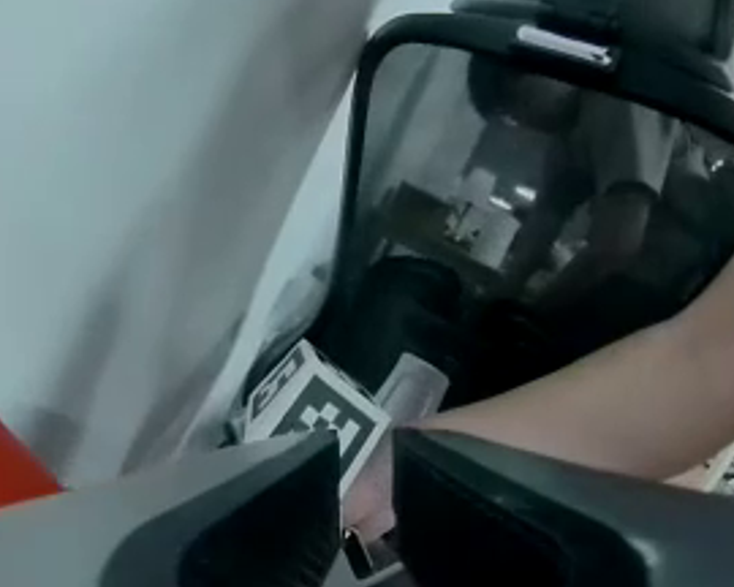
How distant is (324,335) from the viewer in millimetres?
491

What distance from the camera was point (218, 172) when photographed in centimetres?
31.7

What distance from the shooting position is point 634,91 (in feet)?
0.842

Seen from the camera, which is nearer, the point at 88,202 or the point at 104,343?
the point at 88,202

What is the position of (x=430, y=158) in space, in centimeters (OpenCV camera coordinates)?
(6.2, -13.0, 38.0)

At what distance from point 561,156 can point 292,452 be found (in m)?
0.326

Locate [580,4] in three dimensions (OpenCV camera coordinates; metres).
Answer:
(0.178, -0.236, 0.266)

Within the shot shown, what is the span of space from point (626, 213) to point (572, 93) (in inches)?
4.34

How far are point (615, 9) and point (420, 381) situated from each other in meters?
0.378

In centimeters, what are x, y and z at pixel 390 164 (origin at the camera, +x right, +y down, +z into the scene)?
(2.3, -13.1, 40.3)

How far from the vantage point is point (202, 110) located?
0.855ft

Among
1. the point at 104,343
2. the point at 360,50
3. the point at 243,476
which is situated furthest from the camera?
the point at 360,50

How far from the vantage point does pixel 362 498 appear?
0.838 feet

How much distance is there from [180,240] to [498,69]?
31.0 cm

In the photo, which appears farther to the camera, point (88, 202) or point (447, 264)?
point (447, 264)

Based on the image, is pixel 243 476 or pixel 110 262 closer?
pixel 243 476

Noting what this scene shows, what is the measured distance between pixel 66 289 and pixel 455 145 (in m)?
0.335

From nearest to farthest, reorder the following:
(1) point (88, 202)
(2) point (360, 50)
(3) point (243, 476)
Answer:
(3) point (243, 476) < (1) point (88, 202) < (2) point (360, 50)

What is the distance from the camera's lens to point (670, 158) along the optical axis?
271 millimetres

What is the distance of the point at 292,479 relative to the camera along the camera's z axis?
0.089 m

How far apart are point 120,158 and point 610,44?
36.5cm

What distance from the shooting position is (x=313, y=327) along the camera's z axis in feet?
1.676

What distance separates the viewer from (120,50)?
0.176m
